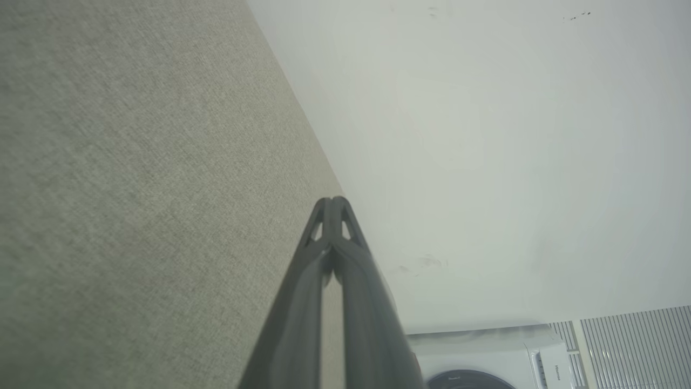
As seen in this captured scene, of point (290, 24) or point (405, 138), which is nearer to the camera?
point (290, 24)

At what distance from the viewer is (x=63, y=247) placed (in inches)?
4.23

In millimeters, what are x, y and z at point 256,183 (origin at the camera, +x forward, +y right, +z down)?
(235, -79, -1)

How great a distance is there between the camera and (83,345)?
107mm

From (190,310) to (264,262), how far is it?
0.07 meters

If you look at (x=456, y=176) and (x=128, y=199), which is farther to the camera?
(x=456, y=176)

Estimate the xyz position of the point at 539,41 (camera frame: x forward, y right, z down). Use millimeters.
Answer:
(503, 383, -281)

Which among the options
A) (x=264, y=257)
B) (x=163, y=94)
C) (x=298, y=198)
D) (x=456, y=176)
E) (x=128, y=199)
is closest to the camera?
(x=128, y=199)

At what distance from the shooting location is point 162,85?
169 millimetres

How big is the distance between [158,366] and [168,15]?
23.0 centimetres

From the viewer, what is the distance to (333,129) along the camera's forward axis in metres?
0.65

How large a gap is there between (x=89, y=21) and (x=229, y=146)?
0.11m

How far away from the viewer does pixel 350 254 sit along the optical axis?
7.7 cm

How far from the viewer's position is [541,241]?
799 mm

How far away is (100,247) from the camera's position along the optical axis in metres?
0.12

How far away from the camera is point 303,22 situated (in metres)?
0.52

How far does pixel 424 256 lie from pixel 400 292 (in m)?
0.22

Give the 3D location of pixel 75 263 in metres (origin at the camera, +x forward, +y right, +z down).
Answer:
(0.110, -0.120, 0.035)

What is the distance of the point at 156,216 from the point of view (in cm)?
14.7

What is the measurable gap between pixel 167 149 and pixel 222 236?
6.8 cm

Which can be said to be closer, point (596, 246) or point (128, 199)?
point (128, 199)

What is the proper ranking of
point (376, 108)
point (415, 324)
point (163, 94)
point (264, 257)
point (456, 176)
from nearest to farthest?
point (163, 94)
point (264, 257)
point (376, 108)
point (456, 176)
point (415, 324)

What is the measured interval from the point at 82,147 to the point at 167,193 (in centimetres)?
4.6
